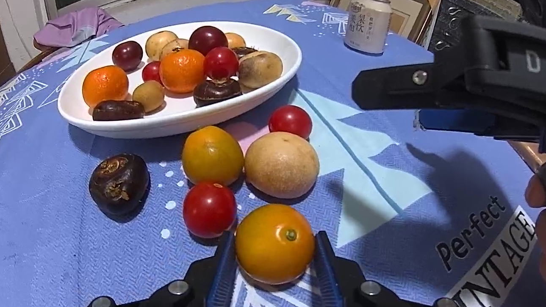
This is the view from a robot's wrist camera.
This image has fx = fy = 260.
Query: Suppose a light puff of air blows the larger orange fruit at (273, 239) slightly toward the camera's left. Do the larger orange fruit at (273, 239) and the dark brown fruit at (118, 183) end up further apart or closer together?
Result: Closer together.
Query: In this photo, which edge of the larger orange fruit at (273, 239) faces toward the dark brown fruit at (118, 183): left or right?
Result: Left.
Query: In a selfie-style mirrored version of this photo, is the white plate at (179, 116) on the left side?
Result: No.
